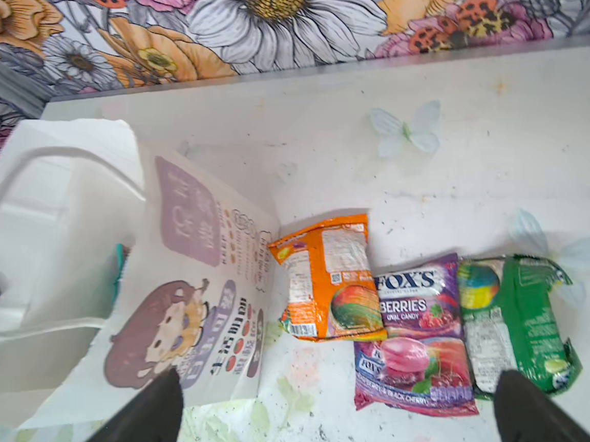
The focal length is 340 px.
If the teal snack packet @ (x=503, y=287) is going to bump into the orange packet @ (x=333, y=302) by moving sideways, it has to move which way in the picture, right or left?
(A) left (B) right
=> A
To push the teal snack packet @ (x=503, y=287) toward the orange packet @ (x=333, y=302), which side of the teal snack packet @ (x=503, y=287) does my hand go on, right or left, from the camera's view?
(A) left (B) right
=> B
